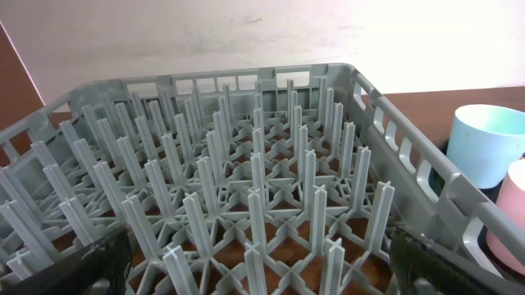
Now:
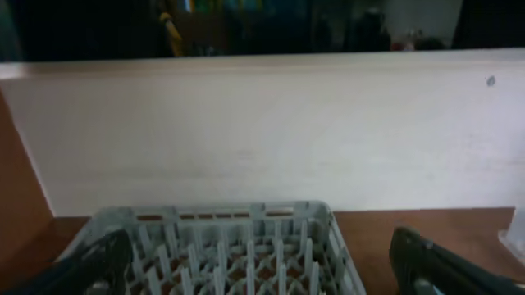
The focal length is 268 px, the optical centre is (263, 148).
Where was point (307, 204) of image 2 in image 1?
[326, 67]
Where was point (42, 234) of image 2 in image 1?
hidden
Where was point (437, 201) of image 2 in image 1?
[481, 79]
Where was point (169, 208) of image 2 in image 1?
[165, 78]
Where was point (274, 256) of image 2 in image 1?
[287, 126]
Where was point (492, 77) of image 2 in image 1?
out of view
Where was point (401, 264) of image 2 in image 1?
on the gripper
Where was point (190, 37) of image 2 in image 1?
out of view
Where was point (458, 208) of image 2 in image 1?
[506, 87]
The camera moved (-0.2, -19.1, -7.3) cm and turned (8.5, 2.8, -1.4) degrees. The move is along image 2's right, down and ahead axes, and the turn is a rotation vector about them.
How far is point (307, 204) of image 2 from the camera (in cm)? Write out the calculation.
Match in image 1: (326, 67)
Lens distortion: small
Without the rotation = (326, 67) rotated by (-8.5, -2.8, 1.4) degrees = (312, 111)
Disparity in y = 111 - 204 = -93 px
Pixels from centre = 111 - 148 = -37 px
Depth = (focal length × move down - pixels from centre × move ahead) / disparity = (268 × (-19.1) - (-37) × (-7.3)) / (-93) = (-5118.8 - 270.1) / (-93) = -5388.9 / (-93) = 57.9 cm
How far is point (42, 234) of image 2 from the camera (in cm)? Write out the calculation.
Match in image 1: hidden, so can't triangulate
Depth ≈ 64.4 cm
